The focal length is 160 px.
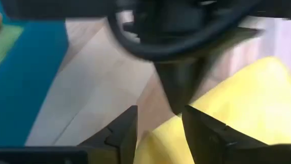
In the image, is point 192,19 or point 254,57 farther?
point 254,57

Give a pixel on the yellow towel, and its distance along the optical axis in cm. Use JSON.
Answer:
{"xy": [157, 143], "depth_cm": 14.4}

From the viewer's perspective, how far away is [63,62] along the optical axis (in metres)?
0.179

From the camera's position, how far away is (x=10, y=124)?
0.383 feet

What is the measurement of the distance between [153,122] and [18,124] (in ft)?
0.360

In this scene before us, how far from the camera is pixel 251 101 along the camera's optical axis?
0.570 ft

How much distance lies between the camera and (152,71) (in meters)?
0.185

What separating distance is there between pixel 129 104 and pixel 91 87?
1.68 inches

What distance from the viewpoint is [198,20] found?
8.5 centimetres

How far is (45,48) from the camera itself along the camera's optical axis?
0.471 feet

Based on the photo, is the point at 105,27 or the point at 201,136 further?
the point at 105,27

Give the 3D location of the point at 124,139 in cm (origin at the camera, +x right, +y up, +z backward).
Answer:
(-0.8, -2.2, -6.3)

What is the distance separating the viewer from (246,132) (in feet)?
0.519

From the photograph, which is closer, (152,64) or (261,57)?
(152,64)

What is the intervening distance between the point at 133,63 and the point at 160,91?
45mm

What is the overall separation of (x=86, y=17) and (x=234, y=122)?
0.164m

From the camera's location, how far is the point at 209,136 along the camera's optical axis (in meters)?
0.072

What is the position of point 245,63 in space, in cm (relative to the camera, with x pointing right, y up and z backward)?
(12.4, 2.3, -20.5)
